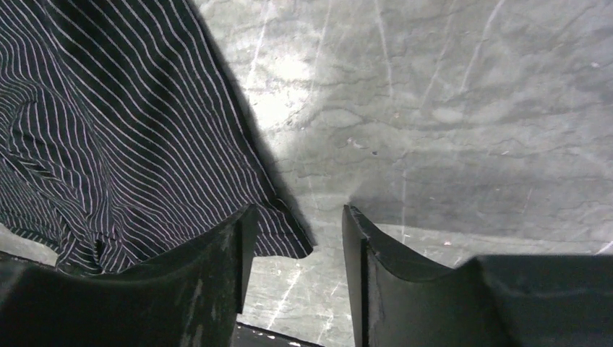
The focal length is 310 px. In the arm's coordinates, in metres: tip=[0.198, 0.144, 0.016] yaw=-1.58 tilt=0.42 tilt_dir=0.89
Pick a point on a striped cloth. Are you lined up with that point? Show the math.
Striped cloth: at (131, 166)
Where the gripper would land: (306, 200)
Error right in the picture ~ -0.091 m
Error up in the picture ~ 0.010 m
Picture right, in the arm's axes = (cos(yaw), sin(yaw)) = (cos(-1.58), sin(-1.58)) = (-0.009, -1.000)
Picture up, in the arm's axes = (-sin(yaw), cos(yaw)) = (1.000, -0.009)
Move = error right * picture right + error up * picture up = -0.091 * (-0.009, -1.000) + 0.010 * (1.000, -0.009) = (0.011, 0.091) m
New position = tip + move = (0.198, 0.144) + (0.011, 0.091) = (0.209, 0.235) m
Length of the move = sqrt(0.011**2 + 0.091**2) = 0.092 m
Lined up (within 0.02 m)? 0.092 >= 0.02, so no
